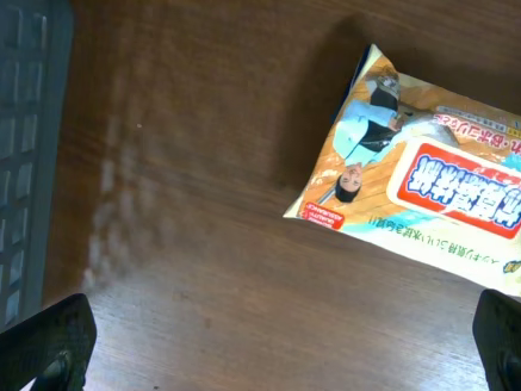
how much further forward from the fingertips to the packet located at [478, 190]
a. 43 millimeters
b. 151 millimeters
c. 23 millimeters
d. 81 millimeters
b
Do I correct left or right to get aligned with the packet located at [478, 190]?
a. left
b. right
b
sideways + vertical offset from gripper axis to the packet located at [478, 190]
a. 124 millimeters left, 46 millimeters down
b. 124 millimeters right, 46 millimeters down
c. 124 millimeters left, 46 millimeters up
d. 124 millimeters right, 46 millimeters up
b
